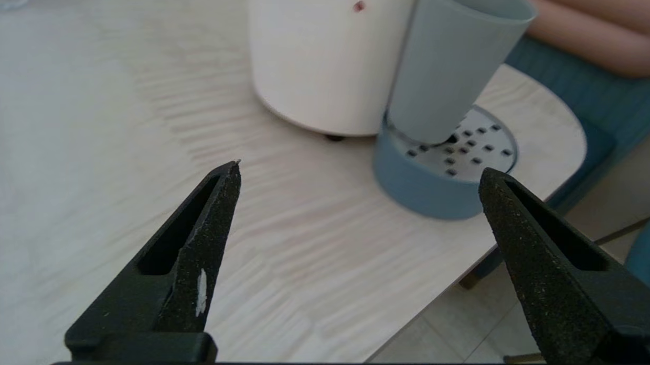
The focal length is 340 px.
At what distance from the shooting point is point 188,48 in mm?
459

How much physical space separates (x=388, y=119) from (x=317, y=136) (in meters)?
0.087

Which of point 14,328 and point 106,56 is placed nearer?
point 14,328

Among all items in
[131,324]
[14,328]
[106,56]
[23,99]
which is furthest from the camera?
[106,56]

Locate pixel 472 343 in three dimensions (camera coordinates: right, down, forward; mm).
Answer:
(419, 461, 950)

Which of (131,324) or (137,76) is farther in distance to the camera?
(137,76)

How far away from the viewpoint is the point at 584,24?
86.4cm

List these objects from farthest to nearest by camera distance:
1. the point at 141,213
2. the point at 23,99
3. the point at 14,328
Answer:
the point at 23,99 > the point at 141,213 > the point at 14,328

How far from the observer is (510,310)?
1024mm

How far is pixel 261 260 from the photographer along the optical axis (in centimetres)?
24.9

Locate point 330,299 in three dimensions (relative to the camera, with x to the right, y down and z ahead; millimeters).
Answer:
(4, 82, 235)

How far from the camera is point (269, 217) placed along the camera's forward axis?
277mm

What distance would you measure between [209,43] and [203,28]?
52 millimetres

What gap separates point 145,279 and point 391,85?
0.271 m

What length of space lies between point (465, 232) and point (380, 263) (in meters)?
0.084

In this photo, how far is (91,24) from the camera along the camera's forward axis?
1.588ft

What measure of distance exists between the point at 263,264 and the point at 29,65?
0.389 m

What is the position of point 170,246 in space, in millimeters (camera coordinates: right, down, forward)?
(-41, 17, 90)

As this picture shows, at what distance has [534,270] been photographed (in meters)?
0.088

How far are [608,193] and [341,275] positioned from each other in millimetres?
1178

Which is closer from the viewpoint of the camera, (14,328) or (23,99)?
(14,328)

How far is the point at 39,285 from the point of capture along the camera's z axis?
0.737 feet

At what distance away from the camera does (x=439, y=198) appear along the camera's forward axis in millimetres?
272
